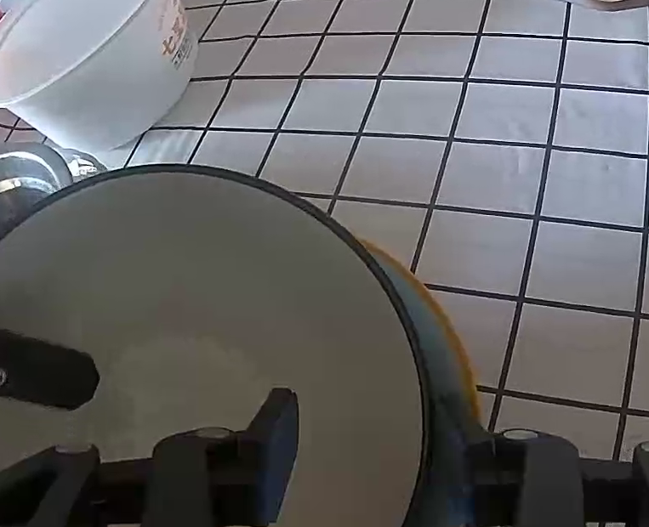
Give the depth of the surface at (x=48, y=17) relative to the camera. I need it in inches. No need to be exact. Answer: Around 15 in
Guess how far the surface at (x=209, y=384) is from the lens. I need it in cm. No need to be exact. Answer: Around 16 cm
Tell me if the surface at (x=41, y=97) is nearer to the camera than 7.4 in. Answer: No
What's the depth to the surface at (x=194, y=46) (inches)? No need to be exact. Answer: Around 15 in
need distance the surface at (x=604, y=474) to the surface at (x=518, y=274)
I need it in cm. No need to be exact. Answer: Around 18 cm
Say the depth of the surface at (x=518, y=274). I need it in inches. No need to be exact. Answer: Around 10 in
